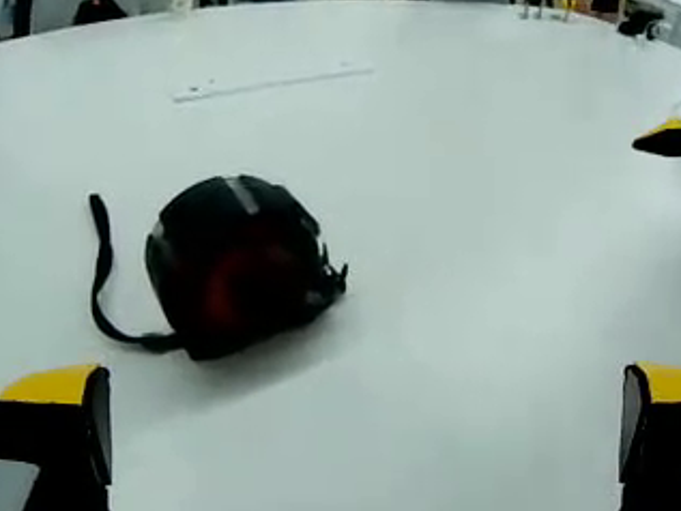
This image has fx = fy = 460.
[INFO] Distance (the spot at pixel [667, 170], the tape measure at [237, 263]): 520 mm.
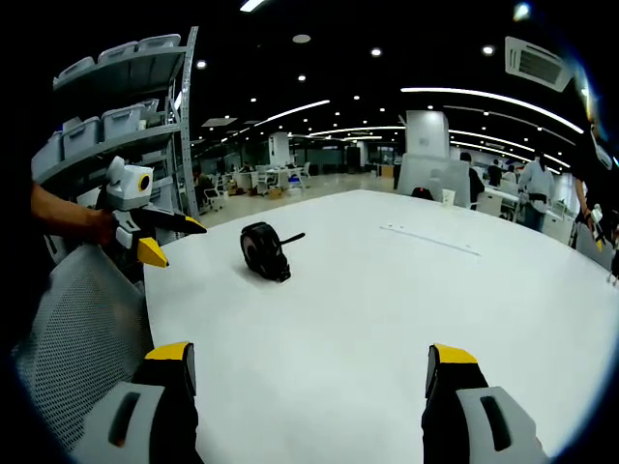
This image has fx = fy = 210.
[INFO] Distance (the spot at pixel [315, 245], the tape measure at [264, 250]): 154 mm.
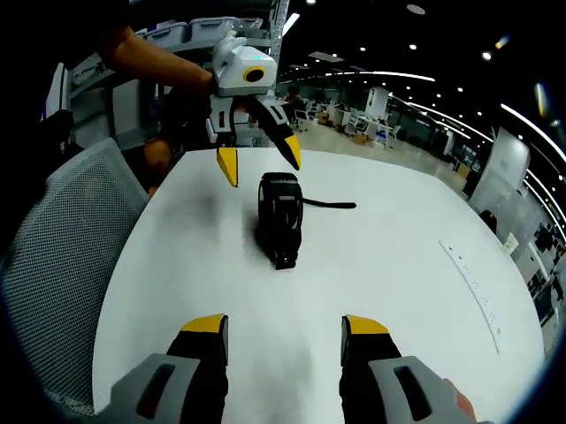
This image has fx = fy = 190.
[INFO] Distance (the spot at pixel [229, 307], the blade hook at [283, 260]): 82 mm.
